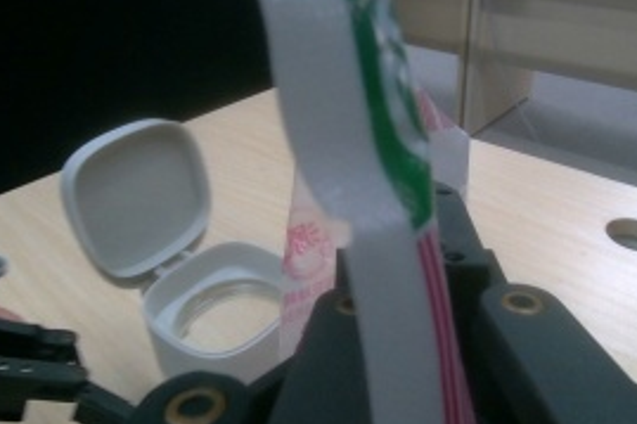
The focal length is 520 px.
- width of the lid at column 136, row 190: 2.9 in
